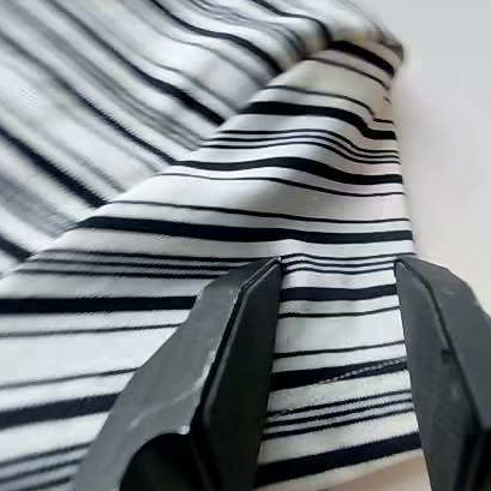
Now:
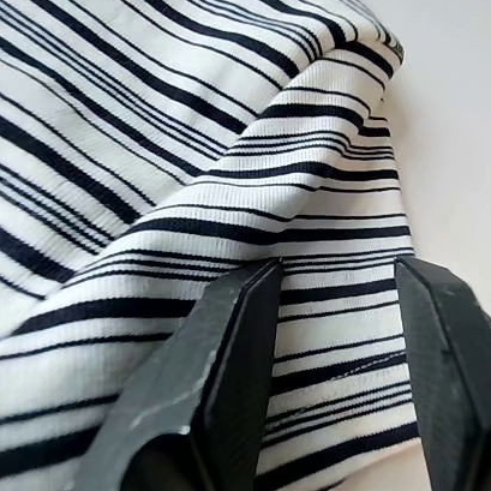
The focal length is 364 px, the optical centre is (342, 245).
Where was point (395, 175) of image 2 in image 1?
moved
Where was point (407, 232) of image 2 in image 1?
moved
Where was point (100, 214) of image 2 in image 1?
moved
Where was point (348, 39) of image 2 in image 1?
moved
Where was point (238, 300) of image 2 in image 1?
on the gripper
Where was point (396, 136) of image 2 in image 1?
moved
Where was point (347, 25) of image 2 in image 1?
moved
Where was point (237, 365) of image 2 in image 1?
on the gripper
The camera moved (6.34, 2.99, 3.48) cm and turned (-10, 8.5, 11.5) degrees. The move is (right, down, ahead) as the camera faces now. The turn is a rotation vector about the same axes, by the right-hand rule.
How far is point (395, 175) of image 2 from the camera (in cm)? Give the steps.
Same point in image 1: it moved, so can't triangulate
Estimated depth: about 12.3 cm
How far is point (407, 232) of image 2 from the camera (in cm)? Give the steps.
Same point in image 1: it moved, so can't triangulate
Estimated depth: about 11.9 cm
